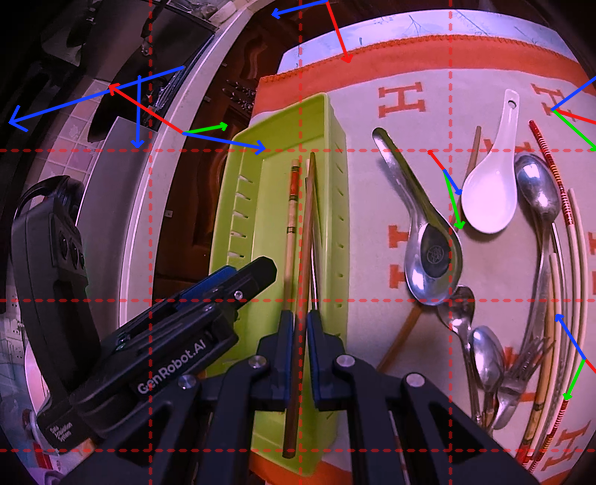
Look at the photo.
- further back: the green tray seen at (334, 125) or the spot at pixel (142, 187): spot at pixel (142, 187)
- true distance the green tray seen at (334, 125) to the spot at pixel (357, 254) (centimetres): 10.7
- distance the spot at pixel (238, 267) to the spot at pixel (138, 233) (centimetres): 15.9
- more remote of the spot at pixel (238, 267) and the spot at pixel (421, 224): spot at pixel (238, 267)
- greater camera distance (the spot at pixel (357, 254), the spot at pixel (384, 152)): spot at pixel (357, 254)
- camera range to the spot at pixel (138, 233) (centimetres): 24.3
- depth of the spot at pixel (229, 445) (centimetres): 4.1
